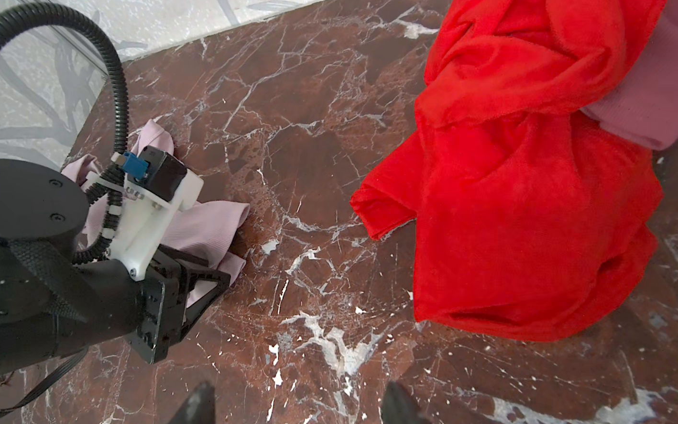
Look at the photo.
the surface at <457, 205> depth value (millimeters) ... 250
camera depth of the surface at <408, 12> (millimeters) ... 419
the surface at <457, 205> to the surface at <408, 12> dist (millimeters) ... 283
